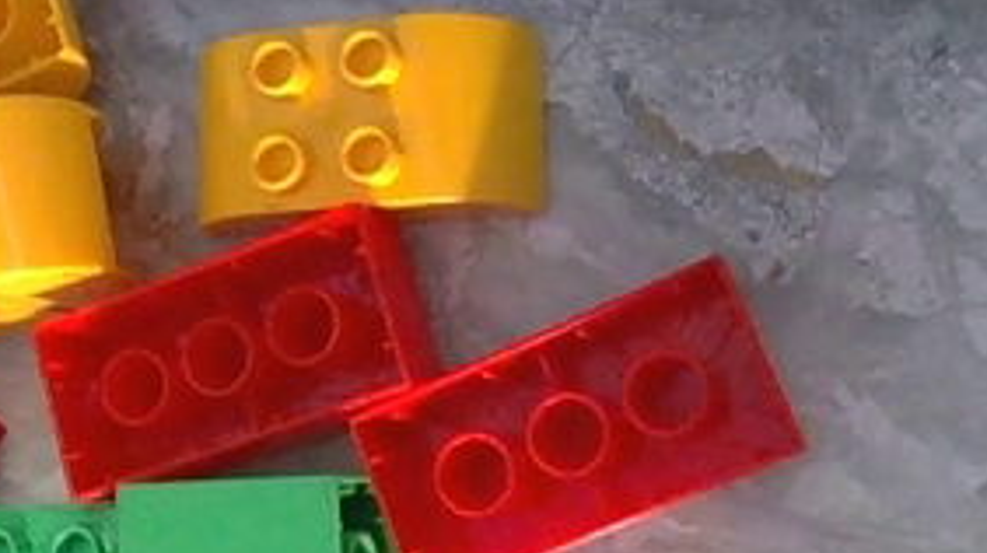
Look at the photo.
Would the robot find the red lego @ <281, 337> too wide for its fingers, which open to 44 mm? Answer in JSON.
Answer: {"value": false}
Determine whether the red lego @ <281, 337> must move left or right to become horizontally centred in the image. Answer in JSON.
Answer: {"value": "right"}
